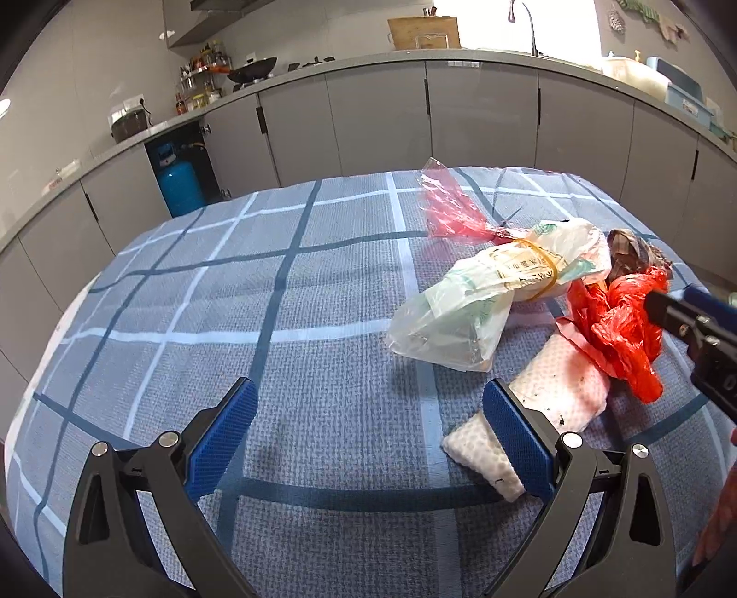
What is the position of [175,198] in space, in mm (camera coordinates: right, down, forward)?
(-1105, -591, 1274)

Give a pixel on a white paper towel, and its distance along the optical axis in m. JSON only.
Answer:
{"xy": [562, 395], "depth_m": 0.109}

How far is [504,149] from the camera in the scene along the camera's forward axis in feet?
2.945

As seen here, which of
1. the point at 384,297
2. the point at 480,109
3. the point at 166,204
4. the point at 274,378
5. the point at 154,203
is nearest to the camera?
the point at 274,378

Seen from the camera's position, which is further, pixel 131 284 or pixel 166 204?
pixel 166 204

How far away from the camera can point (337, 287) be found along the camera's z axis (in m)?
0.215

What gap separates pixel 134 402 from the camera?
0.490 ft

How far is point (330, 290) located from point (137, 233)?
4.574 feet

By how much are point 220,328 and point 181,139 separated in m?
1.780

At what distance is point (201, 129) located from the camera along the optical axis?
1243 millimetres

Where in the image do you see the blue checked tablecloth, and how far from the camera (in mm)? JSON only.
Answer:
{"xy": [285, 322], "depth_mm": 196}

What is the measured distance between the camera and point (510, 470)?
86 mm

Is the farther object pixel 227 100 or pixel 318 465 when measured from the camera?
pixel 227 100

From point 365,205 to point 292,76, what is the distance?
113.7cm

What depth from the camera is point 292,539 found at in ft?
0.298

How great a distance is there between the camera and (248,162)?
52.45 inches

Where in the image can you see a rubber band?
[553,270]

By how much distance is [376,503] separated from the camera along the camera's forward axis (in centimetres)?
10.2

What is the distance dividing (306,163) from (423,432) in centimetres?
139.0

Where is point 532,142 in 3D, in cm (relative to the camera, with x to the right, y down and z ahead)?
(62.5, -60.9, 82.9)
